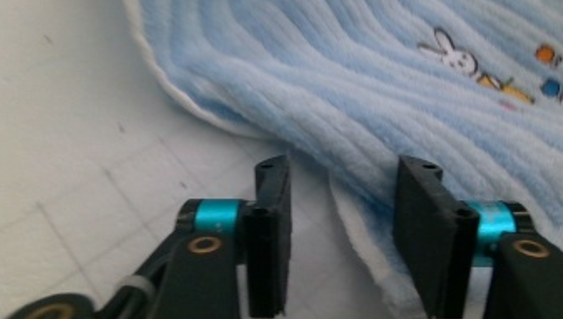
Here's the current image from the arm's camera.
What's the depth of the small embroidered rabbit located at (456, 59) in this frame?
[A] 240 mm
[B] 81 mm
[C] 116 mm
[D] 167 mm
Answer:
D
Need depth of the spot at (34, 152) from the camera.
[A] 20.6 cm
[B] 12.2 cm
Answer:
B
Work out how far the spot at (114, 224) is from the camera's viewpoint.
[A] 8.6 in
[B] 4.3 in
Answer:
B
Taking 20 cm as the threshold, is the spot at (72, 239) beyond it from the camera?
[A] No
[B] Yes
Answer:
A
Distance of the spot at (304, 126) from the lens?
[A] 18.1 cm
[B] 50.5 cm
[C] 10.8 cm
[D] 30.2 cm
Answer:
C
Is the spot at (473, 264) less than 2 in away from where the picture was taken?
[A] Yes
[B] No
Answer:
B
